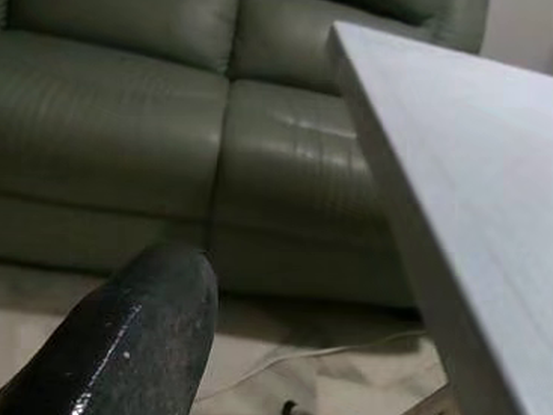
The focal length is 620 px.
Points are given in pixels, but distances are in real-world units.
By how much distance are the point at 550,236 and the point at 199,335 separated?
1.166 ft

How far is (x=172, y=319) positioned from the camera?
0.081 m

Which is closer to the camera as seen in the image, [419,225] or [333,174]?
[419,225]

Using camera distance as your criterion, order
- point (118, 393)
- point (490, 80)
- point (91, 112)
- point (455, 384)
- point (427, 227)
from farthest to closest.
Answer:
point (91, 112) > point (490, 80) > point (427, 227) > point (455, 384) > point (118, 393)

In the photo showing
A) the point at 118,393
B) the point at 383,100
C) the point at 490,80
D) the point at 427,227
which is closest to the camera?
the point at 118,393

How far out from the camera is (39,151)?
1024mm

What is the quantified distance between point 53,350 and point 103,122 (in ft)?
3.309

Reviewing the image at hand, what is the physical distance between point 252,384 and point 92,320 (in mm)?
1104

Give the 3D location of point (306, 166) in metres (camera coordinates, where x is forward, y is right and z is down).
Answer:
(1.074, 0.056, -0.071)

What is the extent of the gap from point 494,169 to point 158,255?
0.435 m

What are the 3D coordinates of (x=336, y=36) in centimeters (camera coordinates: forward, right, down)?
(72.4, 7.3, -20.0)

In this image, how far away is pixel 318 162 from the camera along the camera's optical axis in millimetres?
1080

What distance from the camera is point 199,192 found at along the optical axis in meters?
1.074

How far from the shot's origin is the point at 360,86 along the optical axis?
23.60 inches

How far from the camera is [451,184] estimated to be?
424mm

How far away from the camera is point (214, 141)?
3.472ft

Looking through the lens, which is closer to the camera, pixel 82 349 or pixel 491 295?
pixel 82 349

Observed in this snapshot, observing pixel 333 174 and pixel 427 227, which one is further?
pixel 333 174

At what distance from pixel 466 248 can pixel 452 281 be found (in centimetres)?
4.1

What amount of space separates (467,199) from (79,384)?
14.84 inches

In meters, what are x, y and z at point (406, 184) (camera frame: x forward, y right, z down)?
(0.410, 0.089, -0.015)

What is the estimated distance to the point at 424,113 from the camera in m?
0.570

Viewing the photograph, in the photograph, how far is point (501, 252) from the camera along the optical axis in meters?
0.346
